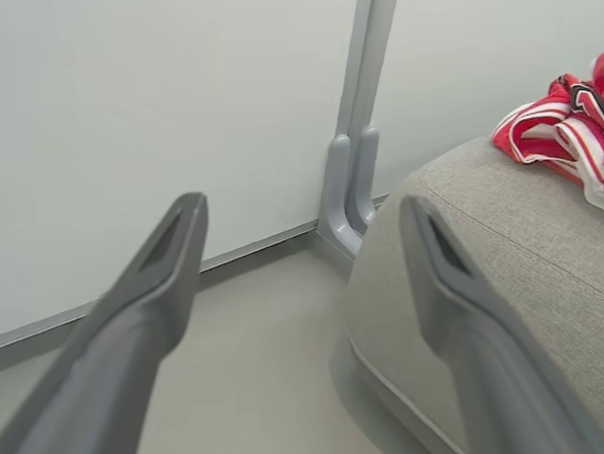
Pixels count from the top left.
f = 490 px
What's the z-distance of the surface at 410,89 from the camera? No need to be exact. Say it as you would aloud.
Eighty-one centimetres
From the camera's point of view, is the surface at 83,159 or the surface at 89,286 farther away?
The surface at 89,286
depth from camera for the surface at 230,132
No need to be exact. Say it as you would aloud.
Sixty-two centimetres
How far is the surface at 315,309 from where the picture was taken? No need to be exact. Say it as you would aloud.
Seventy-seven centimetres
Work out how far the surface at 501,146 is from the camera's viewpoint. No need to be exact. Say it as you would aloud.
Fifty centimetres
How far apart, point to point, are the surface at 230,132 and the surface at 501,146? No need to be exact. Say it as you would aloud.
Thirty-three centimetres
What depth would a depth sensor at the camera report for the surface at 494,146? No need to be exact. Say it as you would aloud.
Fifty-two centimetres
